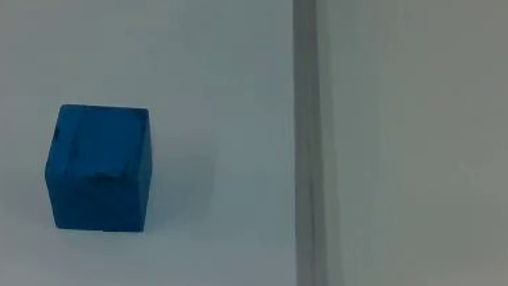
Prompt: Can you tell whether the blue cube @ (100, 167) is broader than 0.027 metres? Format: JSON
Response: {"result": true}

